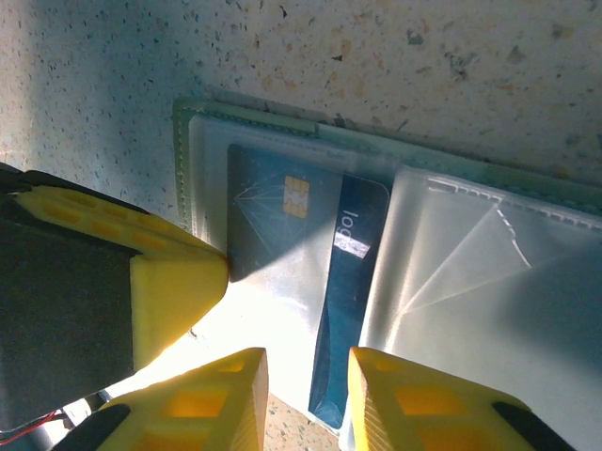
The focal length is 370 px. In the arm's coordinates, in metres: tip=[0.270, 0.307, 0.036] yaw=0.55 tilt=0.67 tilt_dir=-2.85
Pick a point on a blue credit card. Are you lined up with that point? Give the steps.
Blue credit card: pixel (293, 244)
Spot straight below the gripper: (350, 329)
Error right in the image ≈ -0.021 m
Error up in the image ≈ 0.022 m
Image right, in the arm's axes = (cos(yaw), sin(yaw)) = (cos(0.55), sin(0.55)) = (0.853, 0.523)
Image up, in the arm's axes = (-sin(yaw), cos(yaw)) = (-0.523, 0.853)
Move = error right × image right + error up × image up = -0.021 × (0.853, 0.523) + 0.022 × (-0.523, 0.853) = (-0.029, 0.008) m
Goal = tip + move = (0.270, 0.307) + (-0.029, 0.008) = (0.241, 0.315) m
Distance to move = √((-0.029)² + 0.008²) = 0.030 m
Lined up (within 0.02 m)? 0.030 ≥ 0.02, so no
